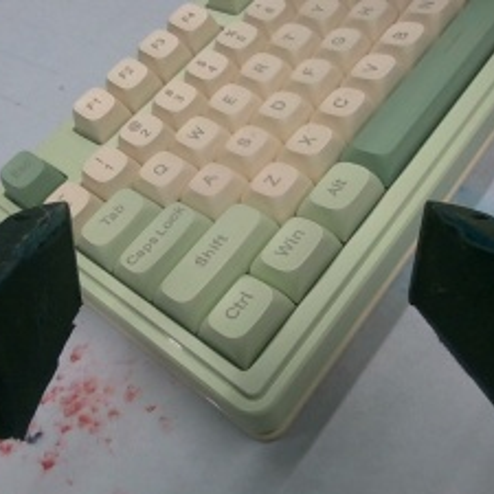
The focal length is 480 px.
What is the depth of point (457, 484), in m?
0.117
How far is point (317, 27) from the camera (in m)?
0.184
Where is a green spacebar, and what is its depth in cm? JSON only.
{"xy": [391, 137], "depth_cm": 14.6}
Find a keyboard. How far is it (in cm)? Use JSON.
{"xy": [251, 156], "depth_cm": 15.6}
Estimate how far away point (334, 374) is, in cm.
14.0
